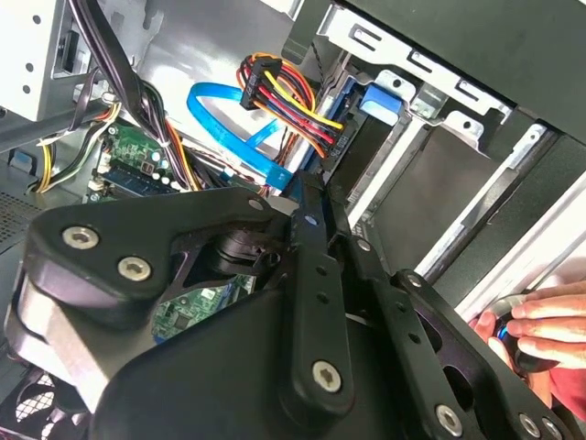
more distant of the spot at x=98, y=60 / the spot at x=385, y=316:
the spot at x=98, y=60
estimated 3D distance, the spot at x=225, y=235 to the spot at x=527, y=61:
4.9 inches
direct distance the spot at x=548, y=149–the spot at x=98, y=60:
8.4 inches
